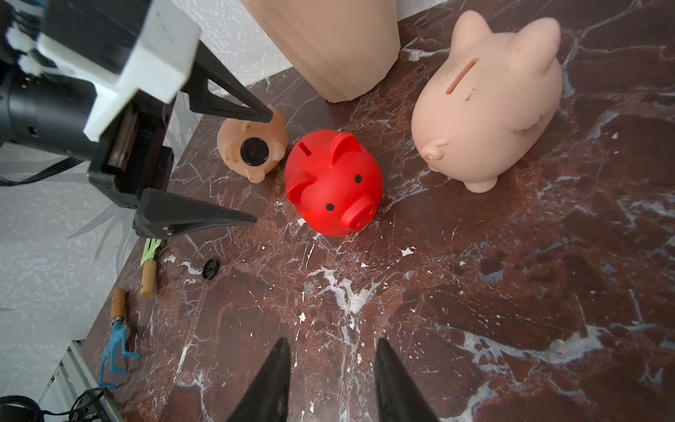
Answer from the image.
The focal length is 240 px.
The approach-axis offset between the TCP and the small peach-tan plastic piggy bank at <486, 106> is 5 inches.
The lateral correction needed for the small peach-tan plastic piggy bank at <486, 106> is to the right.
